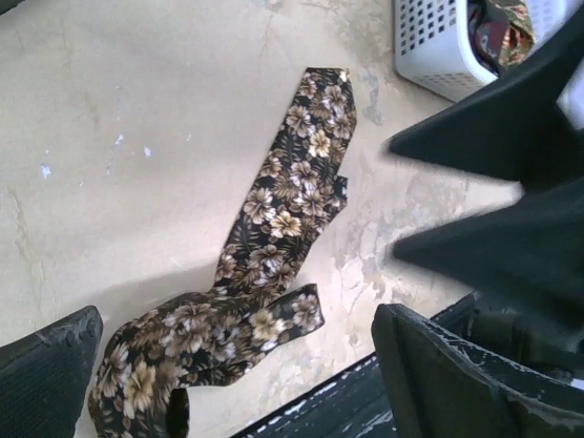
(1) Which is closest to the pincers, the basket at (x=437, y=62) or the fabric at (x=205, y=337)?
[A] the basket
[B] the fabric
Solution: [B]
